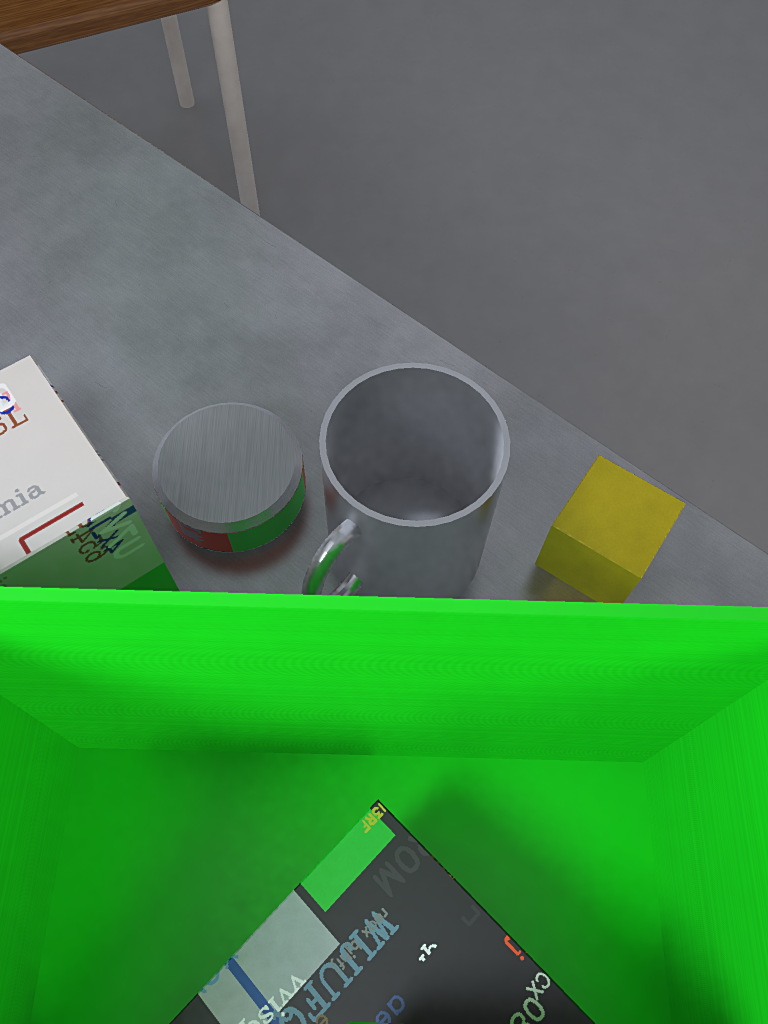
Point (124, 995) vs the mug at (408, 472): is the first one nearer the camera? yes
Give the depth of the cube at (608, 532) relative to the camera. 45.0 centimetres
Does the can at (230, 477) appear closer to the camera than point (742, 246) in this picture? yes
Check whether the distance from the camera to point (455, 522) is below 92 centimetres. yes
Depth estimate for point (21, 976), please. 37.9 centimetres
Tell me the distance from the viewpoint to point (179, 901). 41.3 centimetres
